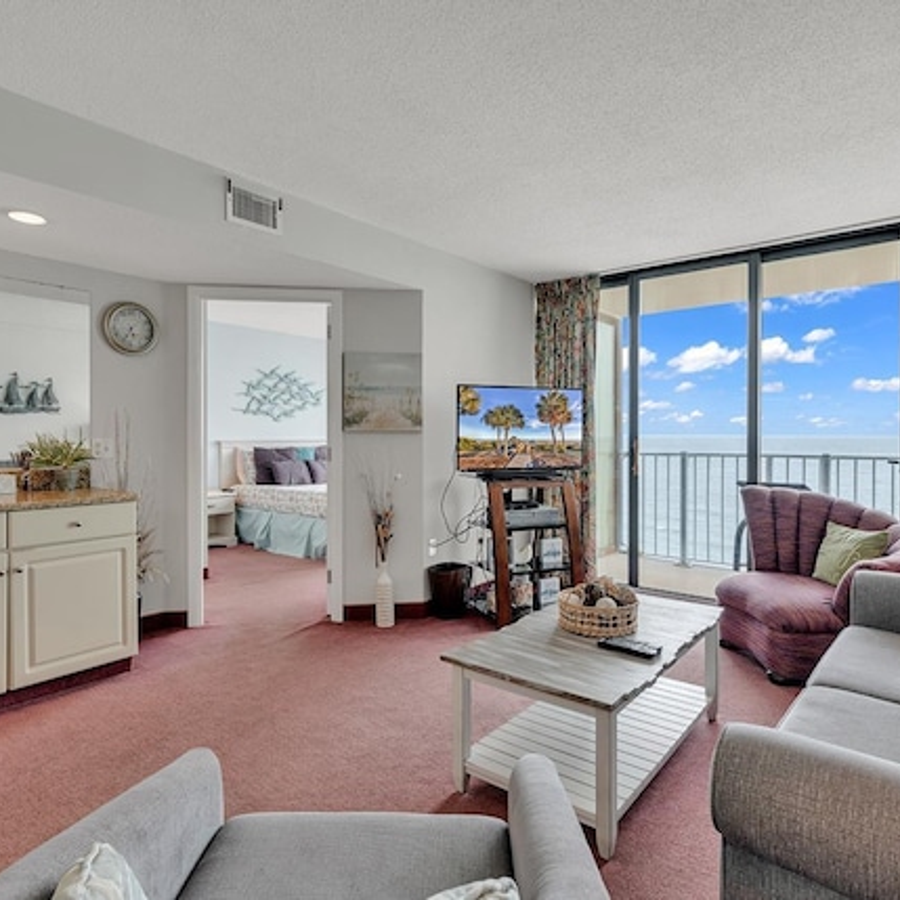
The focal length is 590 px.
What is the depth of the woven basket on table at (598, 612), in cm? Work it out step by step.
Edges: (557, 608), (638, 608)
True size ≈ 30.0 cm
Size in the image = 638 - 557 = 81 px
Distance = focal length * true size / size in the image = 590 * 30.0 / 81 = 218.5 cm
